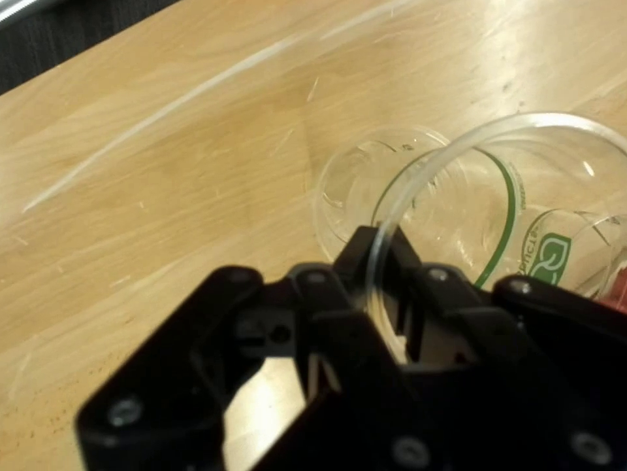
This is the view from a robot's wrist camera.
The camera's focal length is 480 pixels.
Input: Could you estimate how far the standing cup at x=359, y=176 is from the camera? (in m)
Output: 0.374 m
Input: I'd like the distance from the camera to point x=530, y=100. (in m)
Output: 0.384 m
Input: Depth to point x=230, y=204, please. (in m)
Output: 0.367 m
Input: Please determine how far apart point x=478, y=86 and the standing cup at x=359, y=176 are. (in m)
Output: 0.115 m
Input: Can you tell if point x=468, y=93 is more than 0.2 m away from the camera? Return a boolean.
Output: true
